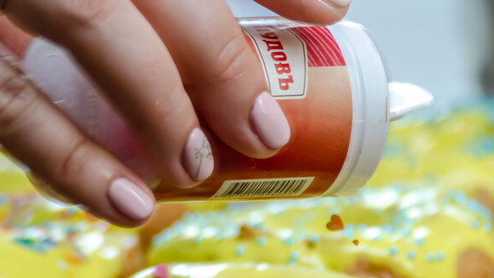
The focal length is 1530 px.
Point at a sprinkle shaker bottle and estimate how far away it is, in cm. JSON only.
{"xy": [304, 90], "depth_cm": 31.8}
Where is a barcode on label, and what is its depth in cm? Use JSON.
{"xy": [262, 188], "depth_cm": 32.7}
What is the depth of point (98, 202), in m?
0.293
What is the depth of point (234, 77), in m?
0.298
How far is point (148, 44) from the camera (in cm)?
28.7
